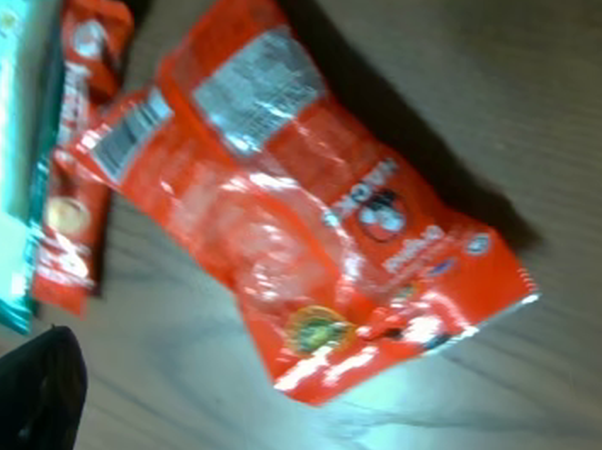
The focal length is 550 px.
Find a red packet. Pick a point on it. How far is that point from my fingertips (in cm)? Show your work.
Where the fingertips would meet: at (345, 364), depth: about 9.5 cm
Red packet: at (369, 275), depth: about 20.0 cm
Ahead = object depth - fingertip depth = 20.0 - 9.5 = 10.5 cm
Right of the fingertips: about 0.9 cm
Down from the fingertips: about 0.6 cm
Distance = sqrt(ahead^2 + right^2 + down^2) = sqrt(10.5^2 + 0.9^2 + 0.6^2) = 10.6 cm
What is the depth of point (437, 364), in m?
0.236
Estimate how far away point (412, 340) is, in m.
0.213
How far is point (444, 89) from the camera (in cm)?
21.4
